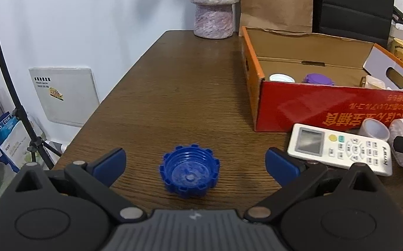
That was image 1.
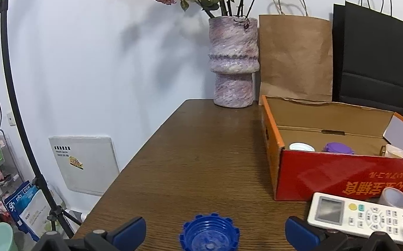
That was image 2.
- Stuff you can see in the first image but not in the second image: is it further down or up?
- down
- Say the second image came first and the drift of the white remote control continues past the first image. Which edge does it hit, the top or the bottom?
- the top
